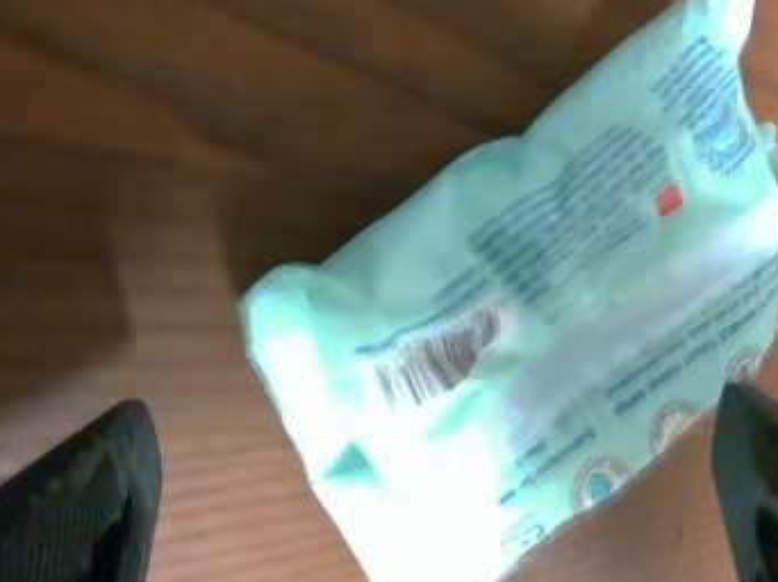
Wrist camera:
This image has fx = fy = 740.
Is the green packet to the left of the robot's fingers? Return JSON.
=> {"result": false}
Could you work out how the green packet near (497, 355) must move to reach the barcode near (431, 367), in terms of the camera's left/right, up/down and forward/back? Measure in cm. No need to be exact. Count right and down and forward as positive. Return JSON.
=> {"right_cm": -1, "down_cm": 0, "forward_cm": -1}
